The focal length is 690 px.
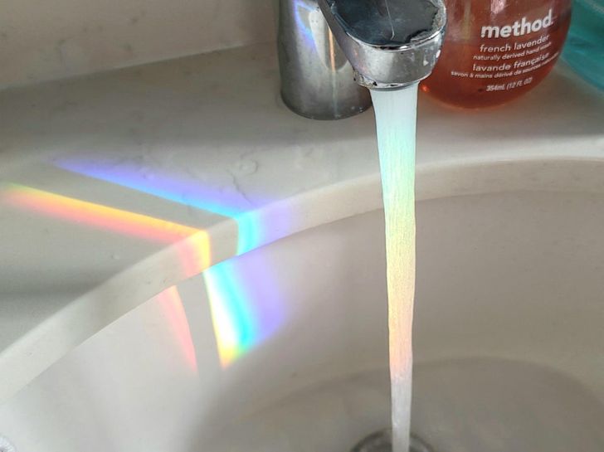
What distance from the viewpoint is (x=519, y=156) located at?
40 centimetres

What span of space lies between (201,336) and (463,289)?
19 centimetres

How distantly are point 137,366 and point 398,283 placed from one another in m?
0.17

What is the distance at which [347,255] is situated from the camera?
45 centimetres

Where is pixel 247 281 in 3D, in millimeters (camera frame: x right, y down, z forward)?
(-34, 35, 434)

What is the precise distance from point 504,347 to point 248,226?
0.81ft

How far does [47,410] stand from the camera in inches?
15.2

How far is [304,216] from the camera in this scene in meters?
0.40

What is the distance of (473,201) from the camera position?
17.3 inches

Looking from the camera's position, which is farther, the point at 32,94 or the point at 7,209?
the point at 32,94

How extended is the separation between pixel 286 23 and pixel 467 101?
125 millimetres

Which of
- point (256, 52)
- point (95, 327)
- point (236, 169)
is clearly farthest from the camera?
point (256, 52)

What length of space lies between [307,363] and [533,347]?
0.17 metres

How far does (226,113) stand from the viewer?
453 millimetres

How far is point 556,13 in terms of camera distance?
399 millimetres

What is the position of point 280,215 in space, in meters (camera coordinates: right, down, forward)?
(-0.01, -0.01, 0.39)

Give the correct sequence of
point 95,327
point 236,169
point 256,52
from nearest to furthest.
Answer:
point 95,327
point 236,169
point 256,52

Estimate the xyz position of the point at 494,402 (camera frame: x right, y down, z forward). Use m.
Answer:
(0.14, 0.13, 0.51)

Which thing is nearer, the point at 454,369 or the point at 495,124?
the point at 495,124

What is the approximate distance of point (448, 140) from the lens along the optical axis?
0.42 m

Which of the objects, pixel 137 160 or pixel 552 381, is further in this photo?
pixel 552 381

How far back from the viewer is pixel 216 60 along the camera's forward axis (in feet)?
1.63

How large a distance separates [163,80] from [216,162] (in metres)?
0.10
